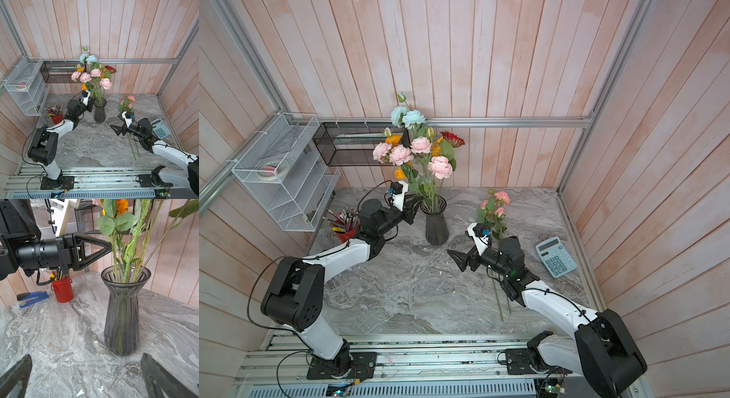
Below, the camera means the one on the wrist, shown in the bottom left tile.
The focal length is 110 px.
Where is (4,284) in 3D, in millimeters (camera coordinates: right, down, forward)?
(-532, -76, 565)

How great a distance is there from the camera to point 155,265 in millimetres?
525

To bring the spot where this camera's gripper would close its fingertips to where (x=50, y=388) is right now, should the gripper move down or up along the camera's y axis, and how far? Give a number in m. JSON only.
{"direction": "down", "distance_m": 0.159}

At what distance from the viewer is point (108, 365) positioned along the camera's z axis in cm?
30.8

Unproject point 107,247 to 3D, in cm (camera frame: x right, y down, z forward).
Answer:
(1.4, -9.6, 22.3)

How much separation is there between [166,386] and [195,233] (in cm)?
48.3

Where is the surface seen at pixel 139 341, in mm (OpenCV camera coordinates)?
(106, 111, 321)

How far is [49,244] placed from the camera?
0.21m

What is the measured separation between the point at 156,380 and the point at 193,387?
0.27m

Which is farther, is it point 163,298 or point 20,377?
point 163,298

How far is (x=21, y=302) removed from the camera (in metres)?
0.56

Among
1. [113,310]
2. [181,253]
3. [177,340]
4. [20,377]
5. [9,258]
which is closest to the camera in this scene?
[20,377]

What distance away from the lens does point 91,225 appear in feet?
2.09

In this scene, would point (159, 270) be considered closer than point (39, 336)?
No

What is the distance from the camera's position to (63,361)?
31.9cm

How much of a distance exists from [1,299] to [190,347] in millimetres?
856

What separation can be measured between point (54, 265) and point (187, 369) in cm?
38.7

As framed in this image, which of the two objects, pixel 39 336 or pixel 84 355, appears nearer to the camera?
pixel 84 355

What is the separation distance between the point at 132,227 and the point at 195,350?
34.2 cm

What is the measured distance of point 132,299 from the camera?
0.834 feet

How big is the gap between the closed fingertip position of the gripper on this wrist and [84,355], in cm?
26.1

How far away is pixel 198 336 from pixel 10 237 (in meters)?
0.53

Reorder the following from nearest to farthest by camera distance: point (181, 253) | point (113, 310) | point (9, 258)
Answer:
1. point (9, 258)
2. point (113, 310)
3. point (181, 253)

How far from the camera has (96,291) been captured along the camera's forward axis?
61.0 cm

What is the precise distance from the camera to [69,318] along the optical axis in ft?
1.51

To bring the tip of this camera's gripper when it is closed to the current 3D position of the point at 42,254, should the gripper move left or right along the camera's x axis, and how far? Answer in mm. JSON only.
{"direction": "left", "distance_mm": 107}

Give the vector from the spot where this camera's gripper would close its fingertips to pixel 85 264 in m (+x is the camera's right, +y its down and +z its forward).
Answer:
(-0.020, -0.115, 0.133)
